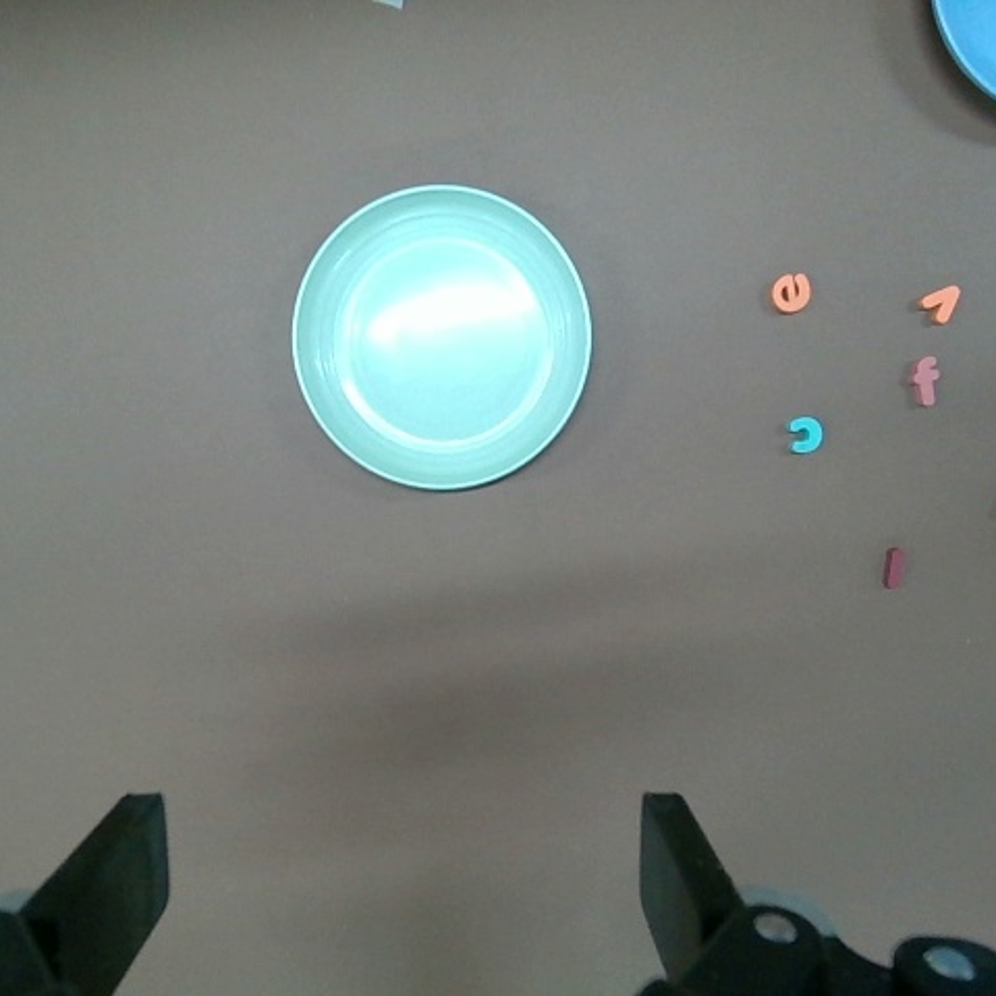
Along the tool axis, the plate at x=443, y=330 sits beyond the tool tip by 0.397 m.
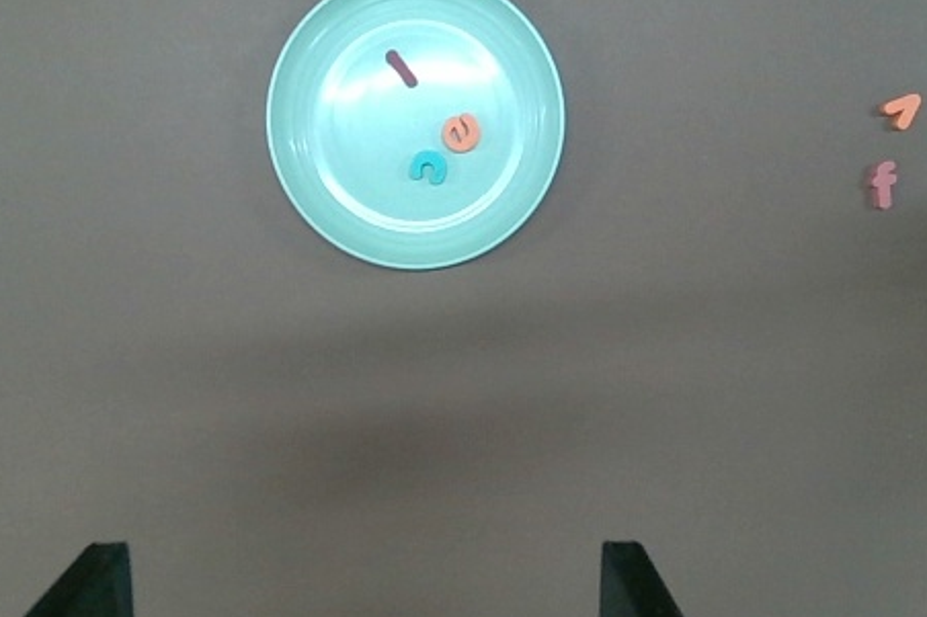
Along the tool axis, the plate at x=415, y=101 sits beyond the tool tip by 0.392 m.
